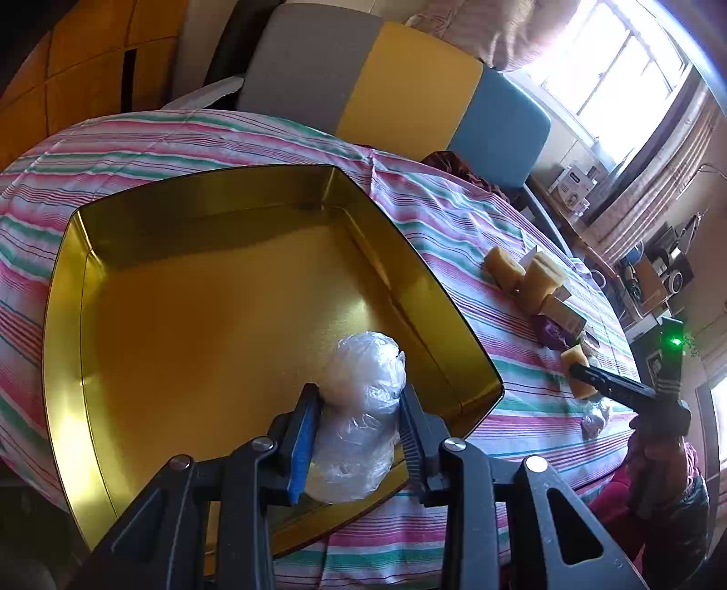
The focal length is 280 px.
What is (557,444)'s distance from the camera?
240 millimetres

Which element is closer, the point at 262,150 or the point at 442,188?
the point at 262,150

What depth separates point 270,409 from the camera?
0.172 meters

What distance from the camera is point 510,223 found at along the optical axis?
1.609ft

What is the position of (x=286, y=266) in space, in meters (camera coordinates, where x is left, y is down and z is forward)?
(0.063, -0.045, 0.239)

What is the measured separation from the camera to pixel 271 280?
0.743ft

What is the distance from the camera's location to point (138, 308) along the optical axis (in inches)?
6.61

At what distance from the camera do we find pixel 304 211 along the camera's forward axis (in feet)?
0.939

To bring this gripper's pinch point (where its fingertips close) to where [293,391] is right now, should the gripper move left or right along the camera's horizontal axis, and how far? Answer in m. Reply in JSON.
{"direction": "left", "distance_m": 0.044}

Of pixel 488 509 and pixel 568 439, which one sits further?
pixel 568 439

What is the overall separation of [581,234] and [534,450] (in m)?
1.147

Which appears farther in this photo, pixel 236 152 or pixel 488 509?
pixel 236 152

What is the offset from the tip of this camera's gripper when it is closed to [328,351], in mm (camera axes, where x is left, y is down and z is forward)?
(22, -8, 80)

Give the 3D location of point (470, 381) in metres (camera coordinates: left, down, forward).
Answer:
(-0.088, 0.051, 0.201)

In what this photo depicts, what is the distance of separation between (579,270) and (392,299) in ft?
2.542

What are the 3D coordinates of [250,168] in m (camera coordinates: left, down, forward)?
(0.102, -0.140, 0.223)

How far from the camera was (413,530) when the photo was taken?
0.154m

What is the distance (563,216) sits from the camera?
875 mm

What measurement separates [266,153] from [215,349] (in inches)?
12.09

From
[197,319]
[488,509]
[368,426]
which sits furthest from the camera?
[197,319]

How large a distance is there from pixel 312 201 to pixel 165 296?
188 mm

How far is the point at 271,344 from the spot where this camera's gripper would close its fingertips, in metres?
0.093

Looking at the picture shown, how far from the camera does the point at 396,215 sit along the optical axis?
366 mm

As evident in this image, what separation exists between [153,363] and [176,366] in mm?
19

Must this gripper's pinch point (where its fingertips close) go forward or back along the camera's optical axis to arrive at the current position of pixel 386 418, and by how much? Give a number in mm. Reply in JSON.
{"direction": "back", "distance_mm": 27}

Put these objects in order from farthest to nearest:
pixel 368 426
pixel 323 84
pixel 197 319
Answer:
pixel 323 84
pixel 197 319
pixel 368 426

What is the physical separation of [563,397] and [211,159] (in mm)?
576
